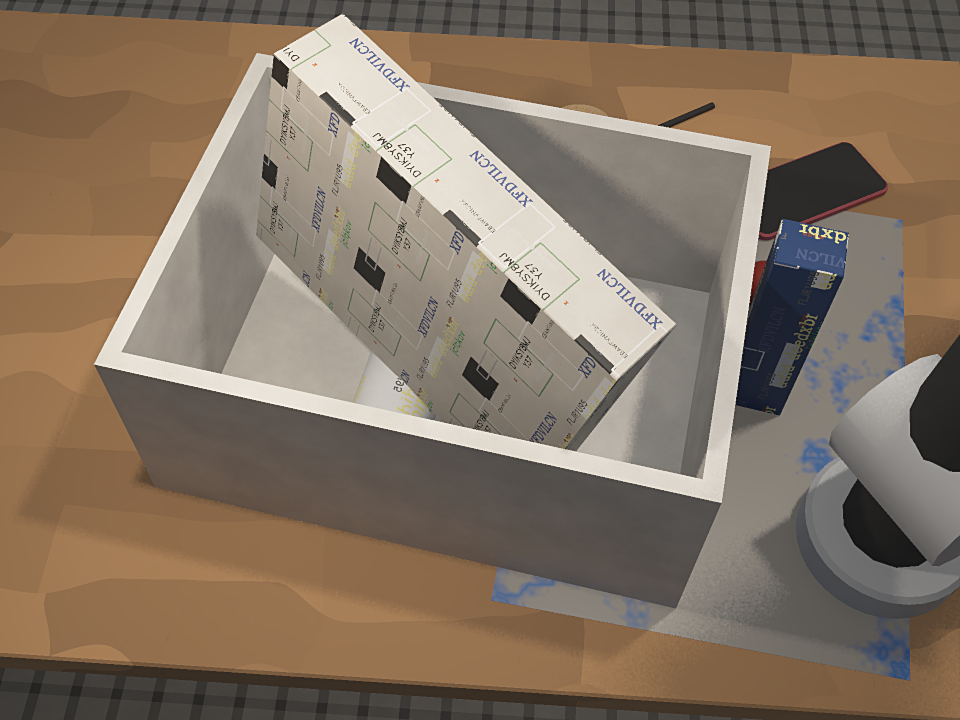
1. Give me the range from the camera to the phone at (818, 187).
1.021 m, roughly.
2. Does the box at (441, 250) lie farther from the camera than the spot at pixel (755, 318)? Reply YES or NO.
NO.
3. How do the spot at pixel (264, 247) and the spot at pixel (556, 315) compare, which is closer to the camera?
Pretty sure it's the spot at pixel (556, 315).
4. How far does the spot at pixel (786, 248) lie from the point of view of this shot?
Somewhere near 0.757 m.
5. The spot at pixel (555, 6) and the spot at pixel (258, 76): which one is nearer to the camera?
The spot at pixel (258, 76) is closer to the camera.
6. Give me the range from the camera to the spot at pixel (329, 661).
Somewhere near 0.781 m.
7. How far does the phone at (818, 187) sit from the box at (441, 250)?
Close to 0.482 m.
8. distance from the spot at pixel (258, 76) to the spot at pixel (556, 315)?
They're about 0.359 m apart.
